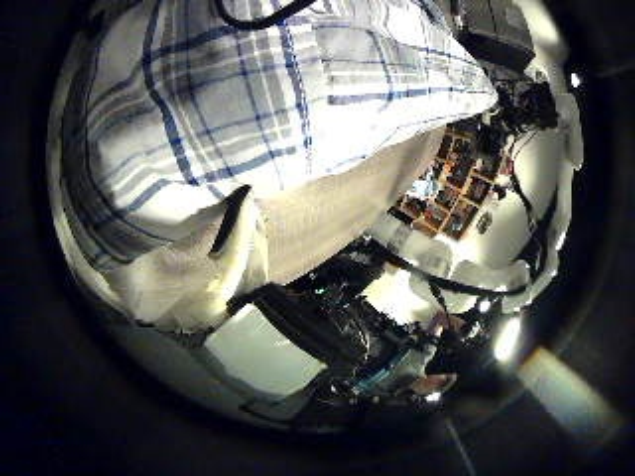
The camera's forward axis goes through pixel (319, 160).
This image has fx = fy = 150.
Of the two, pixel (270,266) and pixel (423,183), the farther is pixel (423,183).
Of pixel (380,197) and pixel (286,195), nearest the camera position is pixel (286,195).
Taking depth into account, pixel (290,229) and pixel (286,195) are 0.043 metres apart.
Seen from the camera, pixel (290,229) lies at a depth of 0.135 metres.
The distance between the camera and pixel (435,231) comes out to 1.833 metres.
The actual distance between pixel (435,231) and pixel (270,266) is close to 2.707 metres.
